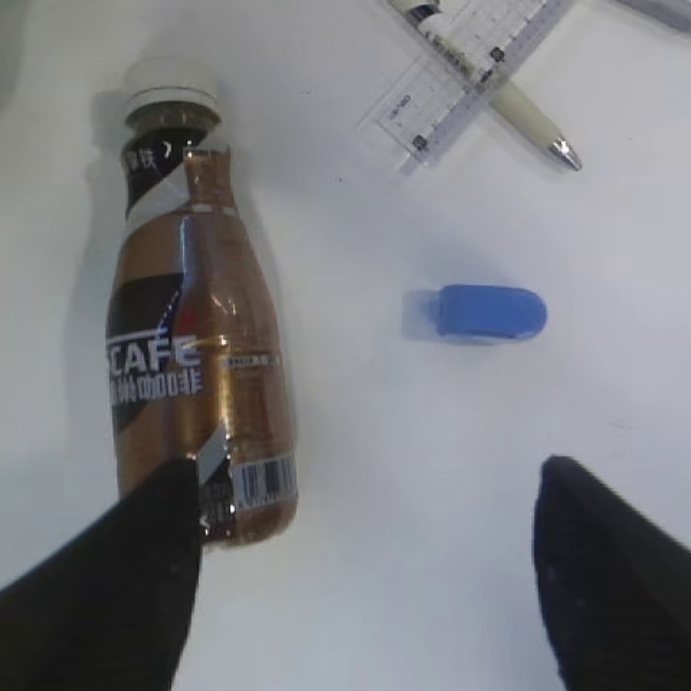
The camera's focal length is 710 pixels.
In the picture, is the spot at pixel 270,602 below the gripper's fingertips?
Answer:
Yep.
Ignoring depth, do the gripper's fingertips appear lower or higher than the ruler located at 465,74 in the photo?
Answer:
Lower.
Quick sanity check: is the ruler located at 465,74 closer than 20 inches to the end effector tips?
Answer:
Yep.
